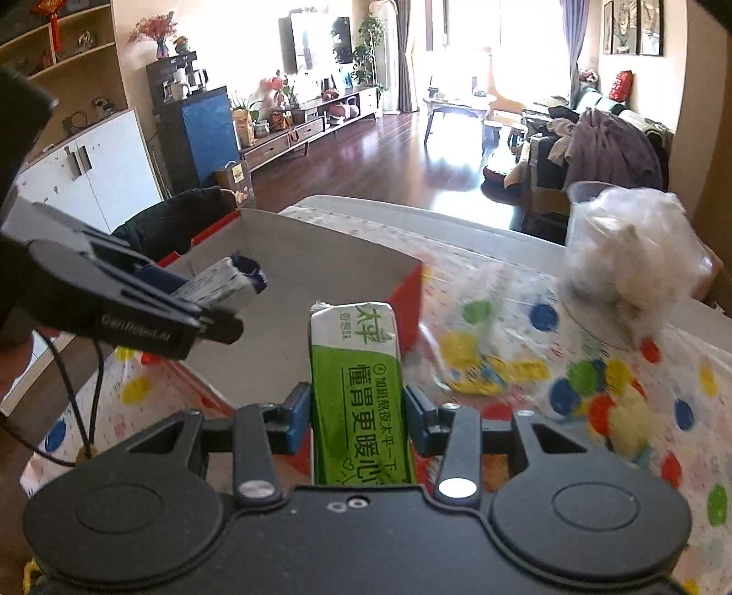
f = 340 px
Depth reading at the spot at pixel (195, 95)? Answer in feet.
5.4

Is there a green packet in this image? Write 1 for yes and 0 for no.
1

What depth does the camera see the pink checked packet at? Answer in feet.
pink checked packet not visible

